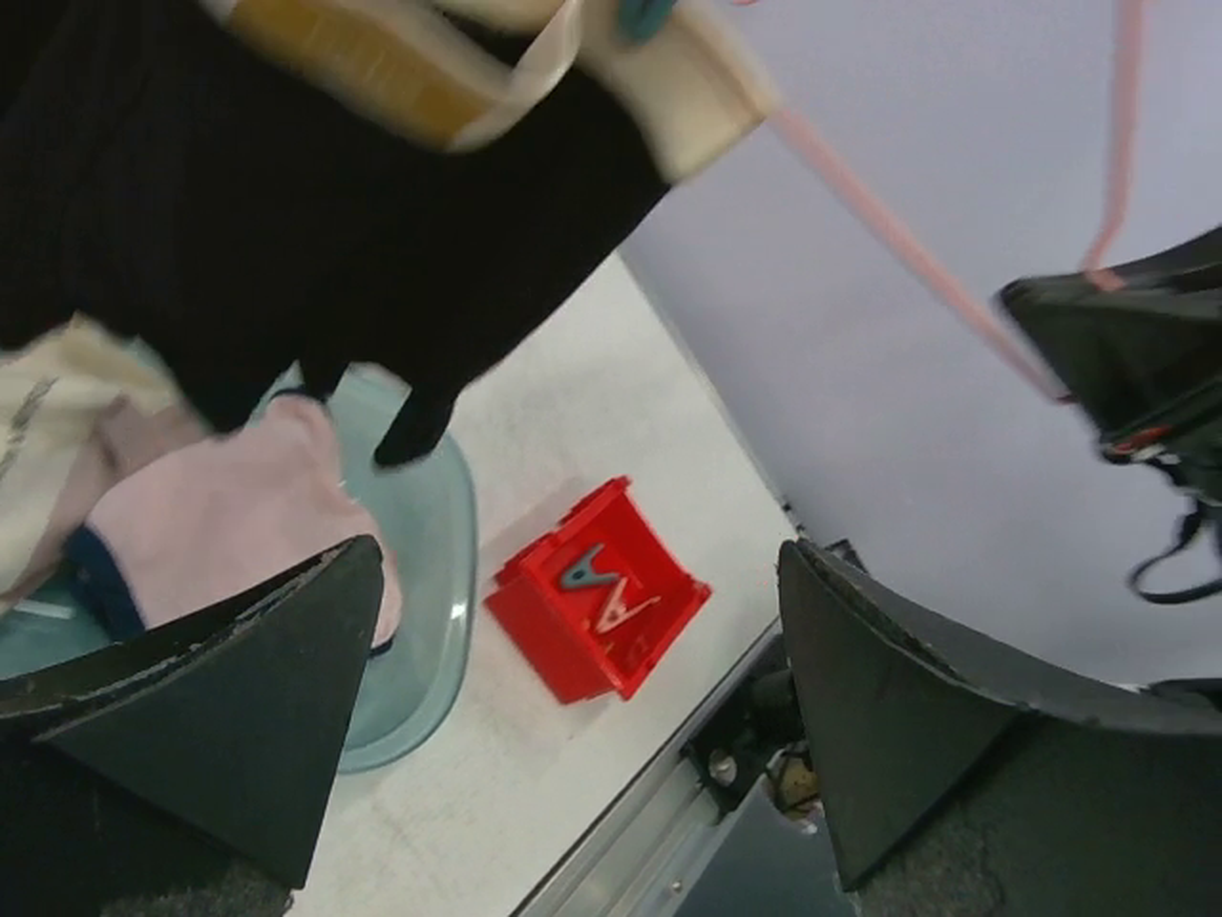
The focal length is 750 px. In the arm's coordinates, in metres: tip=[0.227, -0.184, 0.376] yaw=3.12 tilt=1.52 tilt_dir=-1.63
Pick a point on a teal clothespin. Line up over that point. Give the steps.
Teal clothespin: pixel (642, 29)
Going straight down, the gripper lands at: (165, 813)
Error right in the picture ~ -0.012 m (measured in the arm's xy plane; from this camera angle, the point appears right of the landing spot)
Error up in the picture ~ 0.141 m
Picture right, in the arm's axes = (cos(yaw), sin(yaw)) = (cos(3.12), sin(3.12)) = (-1.000, 0.022)
Picture up, in the arm's axes = (-sin(yaw), cos(yaw)) = (-0.022, -1.000)
Move = error right * picture right + error up * picture up = -0.012 * (-1.000, 0.022) + 0.141 * (-0.022, -1.000) = (0.009, -0.141) m
New position = tip + move = (0.227, -0.184) + (0.009, -0.141) = (0.236, -0.325) m
Length of the move = sqrt(0.009**2 + (-0.141)**2) = 0.141 m
Lined up before the move (within 0.02 m)? 0.141 >= 0.02, so no
